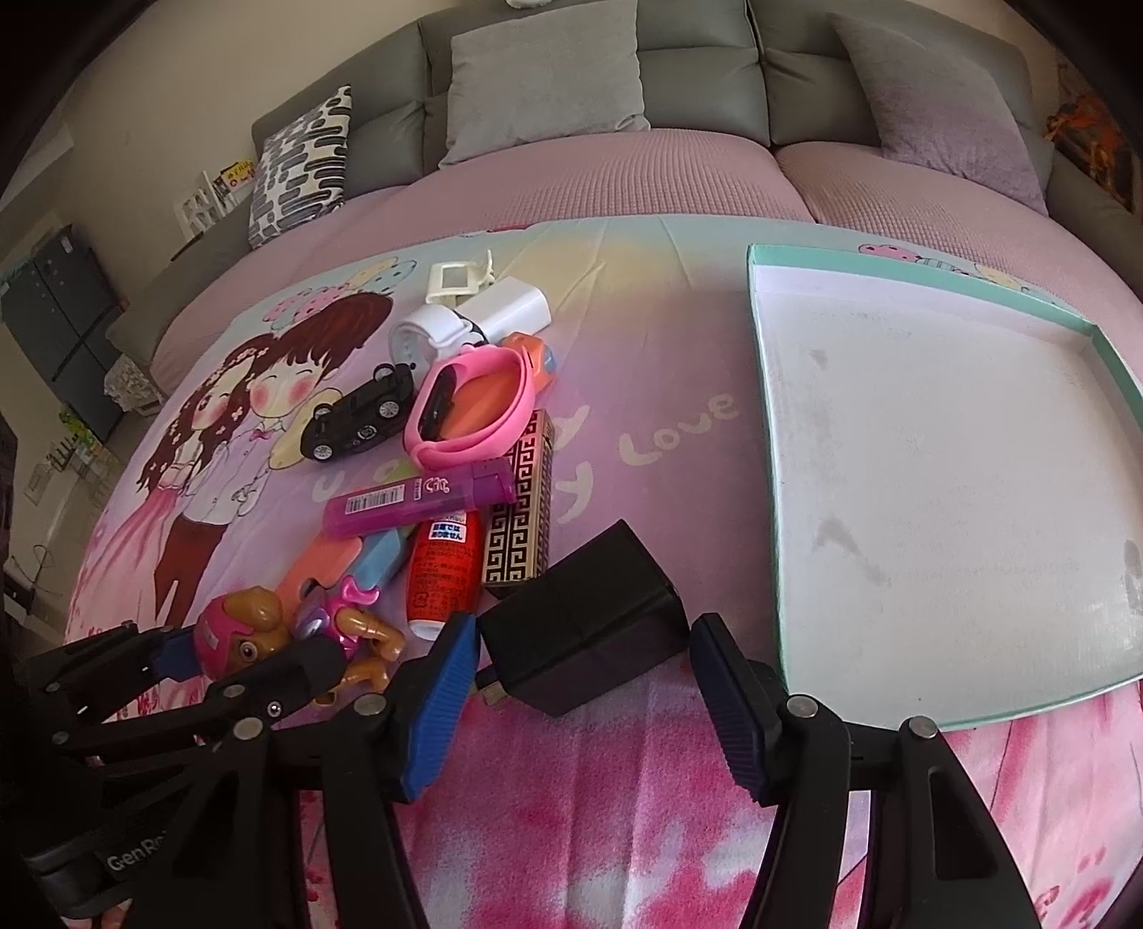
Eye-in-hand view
**Which way could the red tube slide in the image and risk hitting the box lid, left or right?**
Right

**From the camera's view, can you rule out the black charger being to the right of the box lid?**
Yes

**Towing the red tube and the black charger away from the lens together, is the black charger the trailing one?**
Yes

